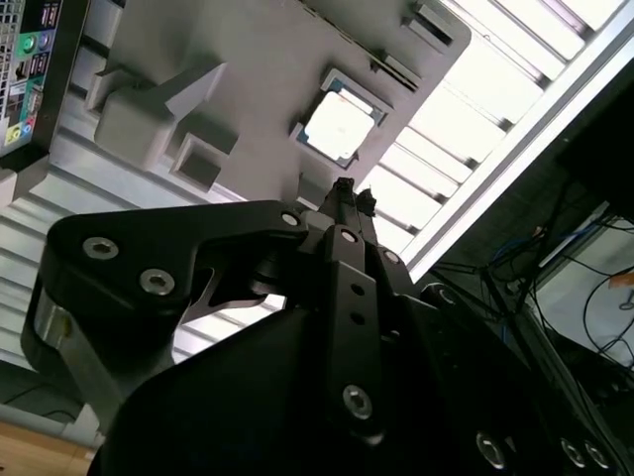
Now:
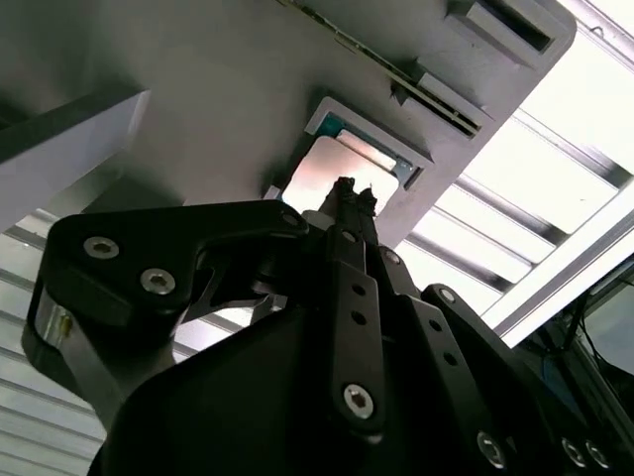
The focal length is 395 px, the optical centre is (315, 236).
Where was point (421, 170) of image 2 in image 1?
[387, 114]
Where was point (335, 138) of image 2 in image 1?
[338, 93]
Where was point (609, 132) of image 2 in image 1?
[497, 96]
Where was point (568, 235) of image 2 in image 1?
[479, 163]
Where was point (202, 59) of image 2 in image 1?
[260, 44]
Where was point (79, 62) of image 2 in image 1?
[185, 43]
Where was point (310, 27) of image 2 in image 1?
[325, 28]
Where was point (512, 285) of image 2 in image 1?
[447, 199]
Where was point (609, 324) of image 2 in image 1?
[557, 297]
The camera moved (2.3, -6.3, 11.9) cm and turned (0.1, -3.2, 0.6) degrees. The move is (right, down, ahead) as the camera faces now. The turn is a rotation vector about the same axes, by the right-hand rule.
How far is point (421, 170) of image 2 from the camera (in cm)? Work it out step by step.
In image 1: (387, 114)
Lens distortion: small
Corrected for the turn = (387, 114) rotated by (-0.1, 3.2, -0.6) degrees = (409, 112)
Parallax in y = 112 - 170 = -58 px
Pixels from centre = 112 - 236 = -124 px
Depth = (focal length · move down - pixels from centre · move ahead) / parallax = (395 · (-6.3) - (-124) · 11.9) / (-58) = (-2488.5 - (-1475.6)) / (-58) = -1012.9 / (-58) = 17.5 cm
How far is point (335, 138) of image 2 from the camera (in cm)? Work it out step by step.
In image 1: (338, 93)
Lens distortion: small
Corrected for the turn = (338, 93) rotated by (-0.1, 3.2, -0.6) degrees = (359, 93)
Parallax in y = 93 - 138 = -45 px
Pixels from centre = 93 - 236 = -143 px
Depth = (focal length · move down - pixels from centre · move ahead) / parallax = (395 · (-6.3) - (-143) · 11.9) / (-45) = (-2488.5 - (-1701.7)) / (-45) = -786.8 / (-45) = 17.5 cm
